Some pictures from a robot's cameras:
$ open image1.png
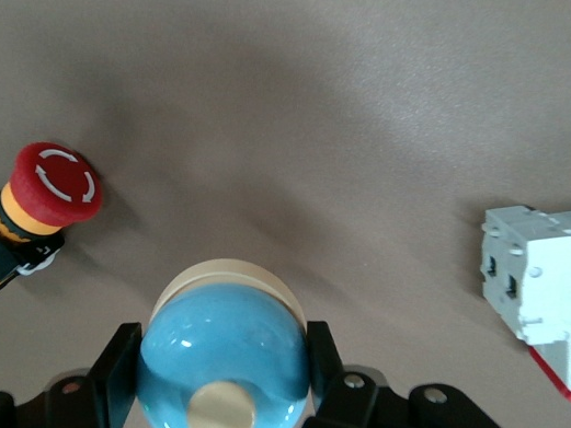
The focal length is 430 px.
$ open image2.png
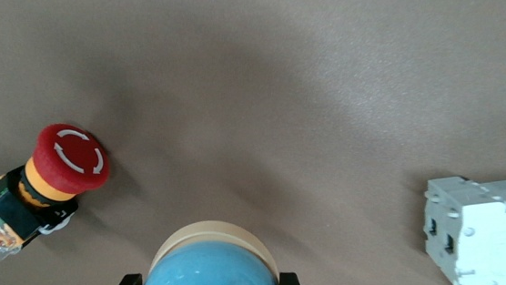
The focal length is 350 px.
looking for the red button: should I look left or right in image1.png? Left
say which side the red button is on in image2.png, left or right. Left
